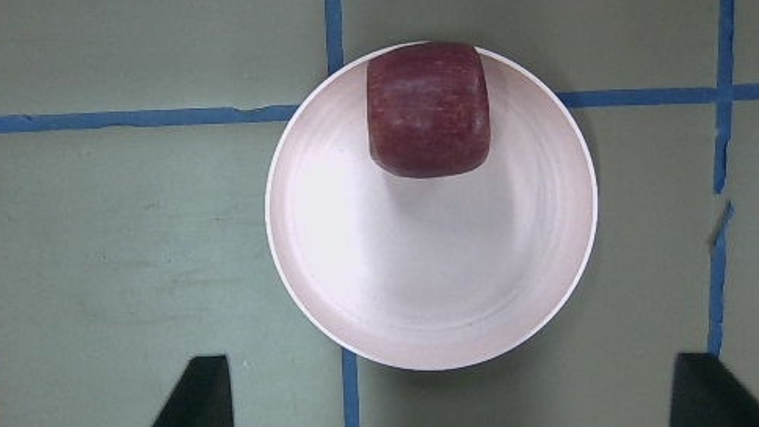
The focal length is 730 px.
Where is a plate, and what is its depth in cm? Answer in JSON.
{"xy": [432, 286], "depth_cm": 46.4}
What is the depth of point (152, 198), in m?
0.456
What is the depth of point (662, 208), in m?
0.464
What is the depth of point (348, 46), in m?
0.444
